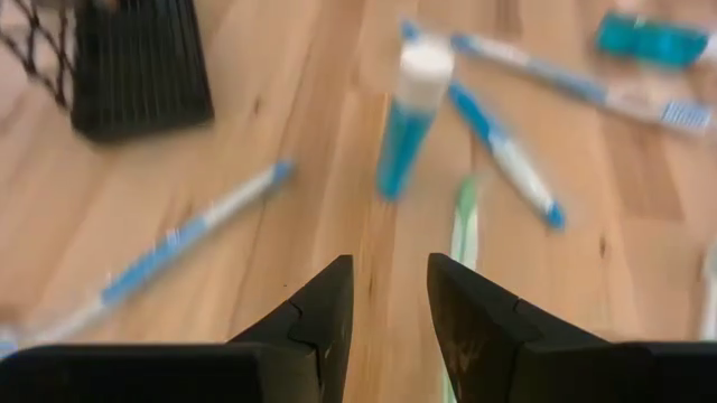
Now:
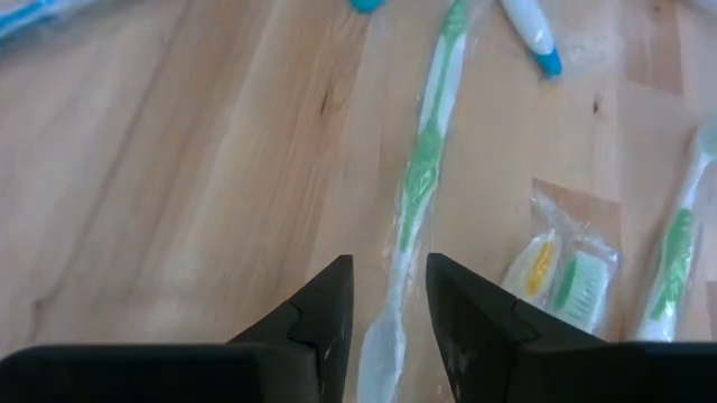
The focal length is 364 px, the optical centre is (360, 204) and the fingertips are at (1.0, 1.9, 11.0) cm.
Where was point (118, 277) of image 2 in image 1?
out of view
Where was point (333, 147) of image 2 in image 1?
[382, 326]
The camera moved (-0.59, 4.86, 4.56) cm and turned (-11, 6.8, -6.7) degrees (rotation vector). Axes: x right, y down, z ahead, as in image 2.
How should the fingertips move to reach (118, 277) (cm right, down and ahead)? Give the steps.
In image 1: out of view, so can't triangulate
Estimated depth ~ 11.8 cm
Right of the camera ~ -8.0 cm
Down from the camera ~ 2.4 cm
From the fingertips = (right, down, depth) - fingertips = (-8.0, 2.4, 11.8) - (1.0, 1.9, 11.0) = (-9.0, 0.5, 0.8) cm
If I closed now, would that point be between the fingertips? no
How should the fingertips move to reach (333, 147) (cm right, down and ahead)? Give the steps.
In image 1: (382, 326)
Lens distortion: small
With the camera's turn undone = (382, 326) rotated by (11, -6.8, 6.7) degrees = (329, 252)
Shift in y = 252 - 147 = 105 px
Pixels from centre = 252 - 204 = 48 px
Depth = (focal length * move down - pixels from centre * move ahead) / shift = (364 * 4.86 - 48 * 4.56) / 105 = (1769.04 - 218.88) / 105 = 1550.16 / 105 = 14.8 cm
Right of the camera = (x - centre x) * depth / focal length = (333 - 360) * 14.8 / 364 = -1.1 cm
Down from the camera = (y - centre y) * depth / focal length = (147 - 204) * 14.8 / 364 = -2.3 cm
From the fingertips = (right, down, depth) - fingertips = (-1.1, -2.3, 14.8) - (1.0, 1.9, 11.0) = (-2.1, -4.2, 3.8) cm
If I closed now, would that point be between the fingertips? no
